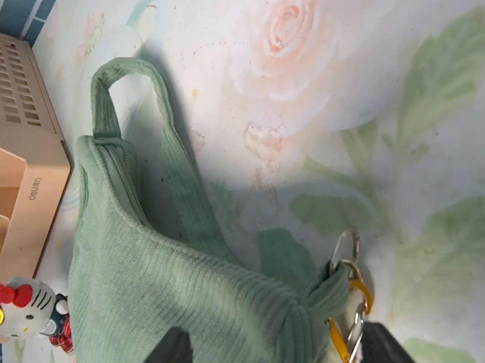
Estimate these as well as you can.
Ignoring the half of the frame that the red bow is in, which half remains to look at, left or right?
right
If the gripper and the red bow were listed in the camera's left-to-right order, would the red bow come last?
no
